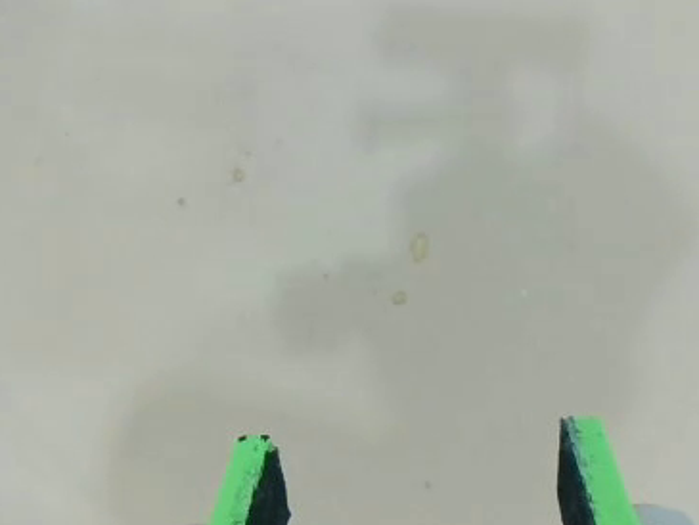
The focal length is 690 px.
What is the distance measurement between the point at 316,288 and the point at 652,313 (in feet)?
0.477

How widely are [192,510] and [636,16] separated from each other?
29.9cm

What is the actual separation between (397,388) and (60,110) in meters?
0.188

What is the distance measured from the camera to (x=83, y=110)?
0.899ft

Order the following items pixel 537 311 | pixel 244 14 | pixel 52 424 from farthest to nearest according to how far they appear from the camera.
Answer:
pixel 52 424
pixel 537 311
pixel 244 14

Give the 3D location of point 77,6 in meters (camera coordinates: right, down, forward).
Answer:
(-0.115, -0.108, 0.264)

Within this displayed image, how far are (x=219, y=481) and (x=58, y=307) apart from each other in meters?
0.109

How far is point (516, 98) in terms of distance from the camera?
26.4 centimetres

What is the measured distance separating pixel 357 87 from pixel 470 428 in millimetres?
155

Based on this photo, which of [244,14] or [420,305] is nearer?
[244,14]

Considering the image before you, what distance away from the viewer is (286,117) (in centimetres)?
27.1

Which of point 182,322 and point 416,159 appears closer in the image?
point 416,159

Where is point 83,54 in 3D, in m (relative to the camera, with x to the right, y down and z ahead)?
(-0.112, -0.087, 0.268)

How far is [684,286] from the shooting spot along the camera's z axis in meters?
0.278

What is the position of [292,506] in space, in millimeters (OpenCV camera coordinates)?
(-28, 115, 313)

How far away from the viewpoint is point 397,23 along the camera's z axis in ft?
0.852

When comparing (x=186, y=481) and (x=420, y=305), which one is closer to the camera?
(x=420, y=305)

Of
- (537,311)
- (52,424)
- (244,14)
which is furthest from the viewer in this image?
(52,424)

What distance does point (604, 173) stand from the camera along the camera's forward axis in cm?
26.9

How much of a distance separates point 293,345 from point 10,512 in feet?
0.617

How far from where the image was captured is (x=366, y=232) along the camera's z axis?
0.920 ft

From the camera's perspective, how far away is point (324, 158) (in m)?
0.274

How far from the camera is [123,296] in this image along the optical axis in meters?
0.292
